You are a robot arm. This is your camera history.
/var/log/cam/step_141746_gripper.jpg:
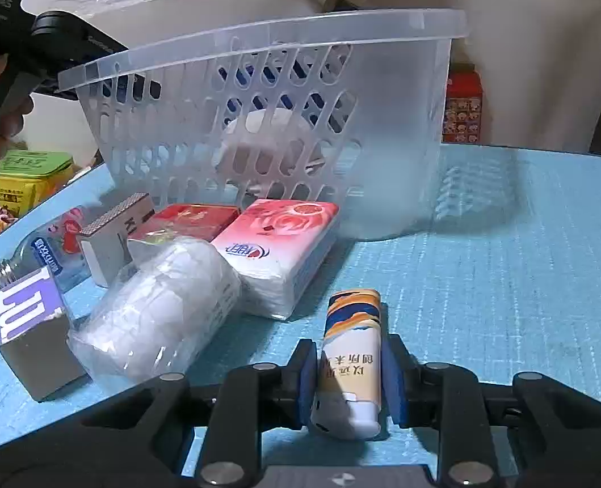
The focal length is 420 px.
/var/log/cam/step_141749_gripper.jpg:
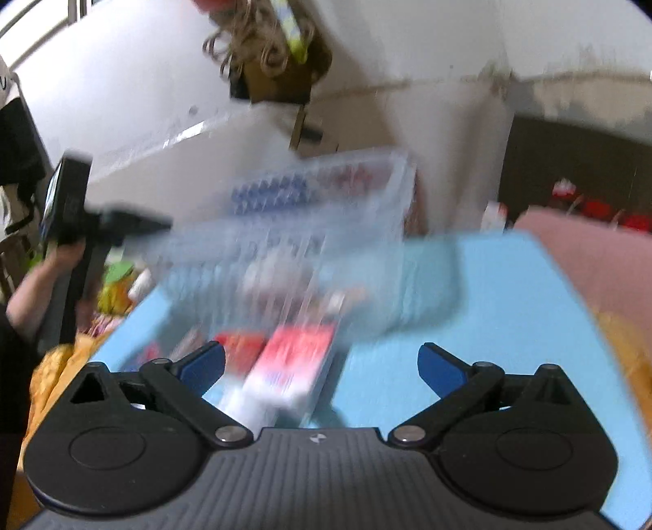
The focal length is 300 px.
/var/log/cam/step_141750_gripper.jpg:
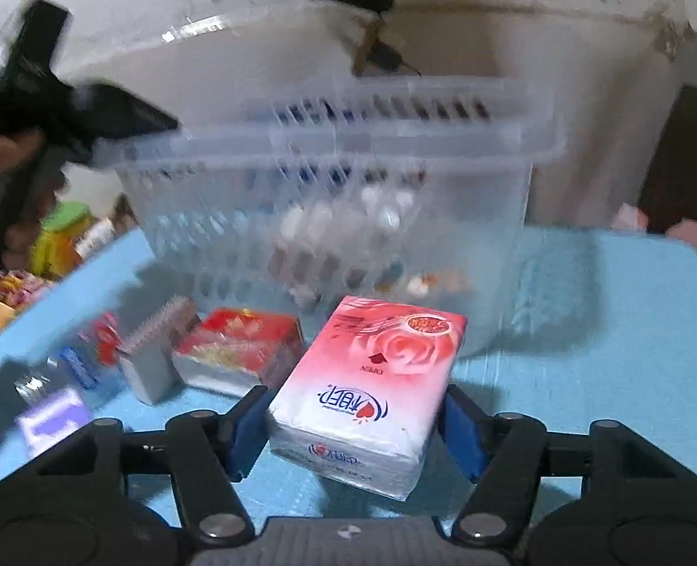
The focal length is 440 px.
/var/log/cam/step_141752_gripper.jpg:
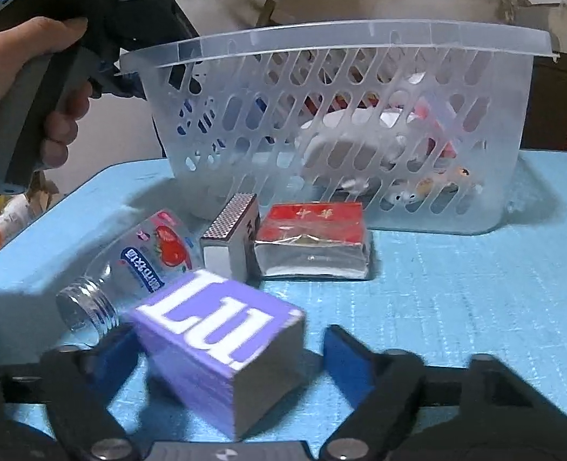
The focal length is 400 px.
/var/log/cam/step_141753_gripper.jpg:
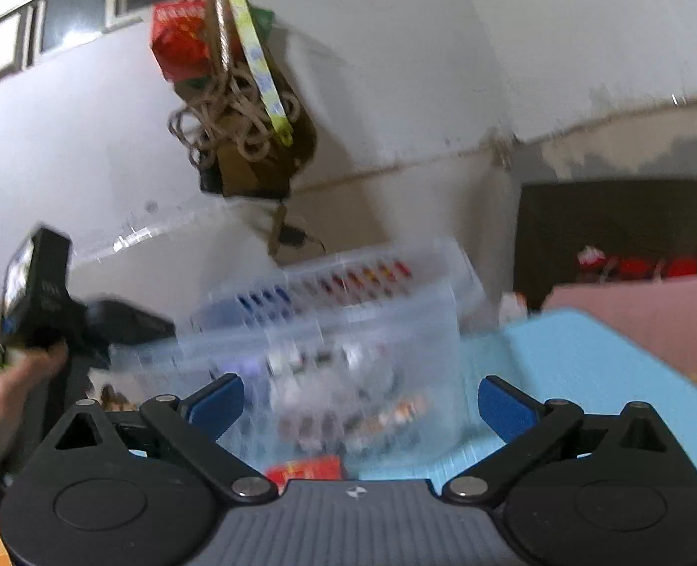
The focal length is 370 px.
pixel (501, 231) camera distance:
118 cm
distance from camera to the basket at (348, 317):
18 cm
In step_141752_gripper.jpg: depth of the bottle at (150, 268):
19 cm
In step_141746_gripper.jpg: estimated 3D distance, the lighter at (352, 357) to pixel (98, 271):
17 cm
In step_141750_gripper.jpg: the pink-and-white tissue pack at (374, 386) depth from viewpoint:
12 cm
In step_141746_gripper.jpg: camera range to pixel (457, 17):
17 cm
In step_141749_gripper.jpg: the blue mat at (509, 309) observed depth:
24 cm
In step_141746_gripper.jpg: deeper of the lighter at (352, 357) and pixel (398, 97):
pixel (398, 97)
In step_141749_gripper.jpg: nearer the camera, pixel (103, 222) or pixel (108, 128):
pixel (103, 222)
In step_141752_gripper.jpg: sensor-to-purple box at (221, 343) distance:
11 cm
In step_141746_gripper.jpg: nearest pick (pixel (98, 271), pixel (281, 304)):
pixel (281, 304)
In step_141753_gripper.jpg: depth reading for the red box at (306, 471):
23 cm
